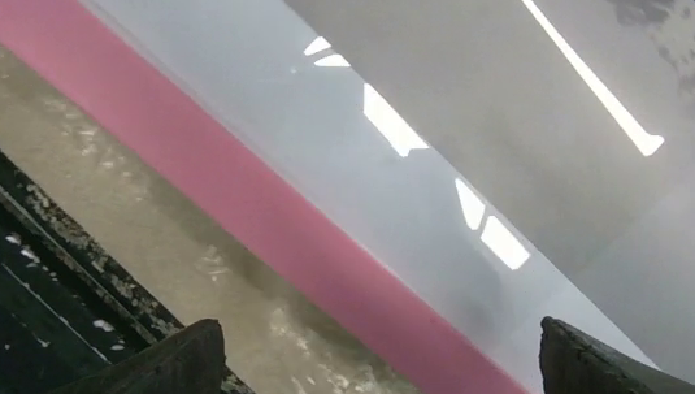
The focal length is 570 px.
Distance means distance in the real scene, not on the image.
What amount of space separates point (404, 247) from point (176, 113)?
81mm

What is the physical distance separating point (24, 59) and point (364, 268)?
0.401 ft

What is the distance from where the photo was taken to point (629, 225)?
17.8 centimetres

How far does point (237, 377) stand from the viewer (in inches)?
7.69

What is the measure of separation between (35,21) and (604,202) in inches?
7.18

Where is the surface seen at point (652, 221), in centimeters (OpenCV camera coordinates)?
(10.0, 0.8, 17.8)

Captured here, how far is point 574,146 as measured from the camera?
0.174m

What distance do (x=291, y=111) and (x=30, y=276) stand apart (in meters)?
0.105

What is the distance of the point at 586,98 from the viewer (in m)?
0.172

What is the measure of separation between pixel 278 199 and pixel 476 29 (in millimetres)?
79

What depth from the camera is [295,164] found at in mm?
175

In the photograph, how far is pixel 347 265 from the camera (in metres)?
0.182

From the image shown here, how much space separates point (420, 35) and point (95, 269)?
130 millimetres

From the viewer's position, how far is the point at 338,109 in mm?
173

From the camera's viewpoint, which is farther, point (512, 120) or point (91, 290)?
point (91, 290)

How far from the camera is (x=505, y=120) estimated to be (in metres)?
0.173

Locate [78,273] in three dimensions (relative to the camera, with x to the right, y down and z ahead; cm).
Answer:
(-9.0, 2.6, 19.4)

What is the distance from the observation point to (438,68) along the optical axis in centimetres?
17.1

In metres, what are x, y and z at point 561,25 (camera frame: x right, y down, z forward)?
(0.065, -0.052, 0.170)

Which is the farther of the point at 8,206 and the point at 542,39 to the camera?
the point at 8,206

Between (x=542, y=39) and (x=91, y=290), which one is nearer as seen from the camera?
(x=542, y=39)
